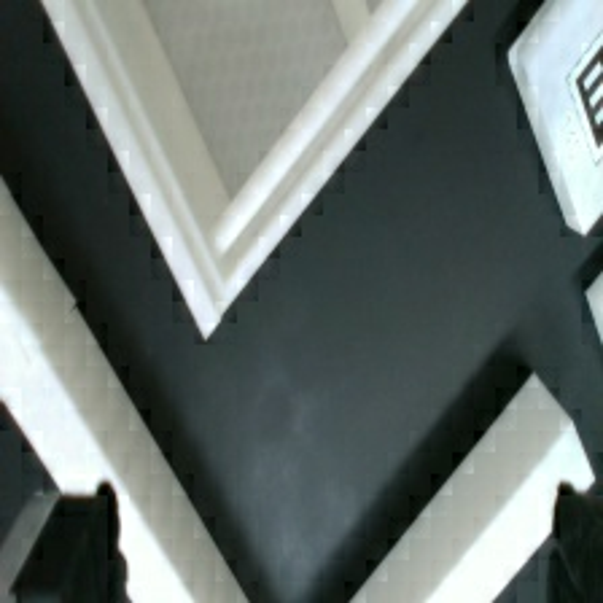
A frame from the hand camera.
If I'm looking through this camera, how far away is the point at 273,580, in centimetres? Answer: It's 21.7cm away.
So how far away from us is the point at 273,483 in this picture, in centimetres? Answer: Depth: 20.8cm.
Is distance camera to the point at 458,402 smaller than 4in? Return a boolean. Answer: False
